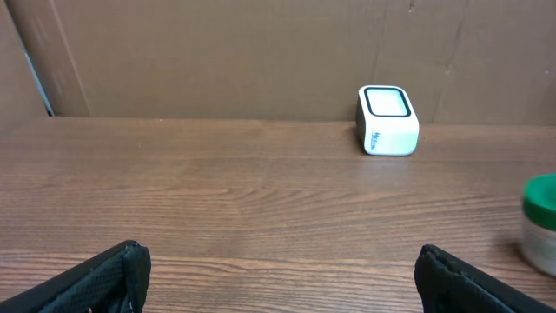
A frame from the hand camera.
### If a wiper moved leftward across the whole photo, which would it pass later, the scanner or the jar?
the scanner

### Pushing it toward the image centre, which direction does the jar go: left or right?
left

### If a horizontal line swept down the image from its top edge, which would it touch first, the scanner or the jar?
the scanner

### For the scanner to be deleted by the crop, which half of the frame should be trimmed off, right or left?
right

